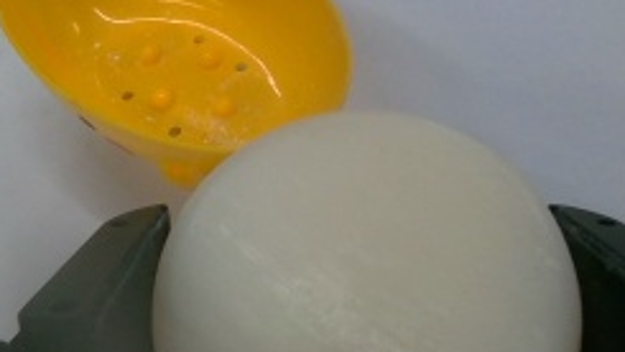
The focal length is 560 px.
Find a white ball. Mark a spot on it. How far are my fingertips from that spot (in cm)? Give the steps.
Where the fingertips would meet: at (351, 238), depth ≈ 11.2 cm
White ball: at (366, 289), depth ≈ 7.3 cm
Ahead = object depth − fingertip depth = 7.3 − 11.2 = -3.9 cm
Right of the fingertips ≈ -0.1 cm
Down from the fingertips ≈ 0.4 cm
Straight-line distance = √(ahead² + right² + down²) = √((-3.9)² + (-0.1)² + 0.4²) = 3.9 cm
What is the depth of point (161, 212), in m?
0.09
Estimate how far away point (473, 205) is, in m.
0.08
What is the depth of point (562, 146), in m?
0.19
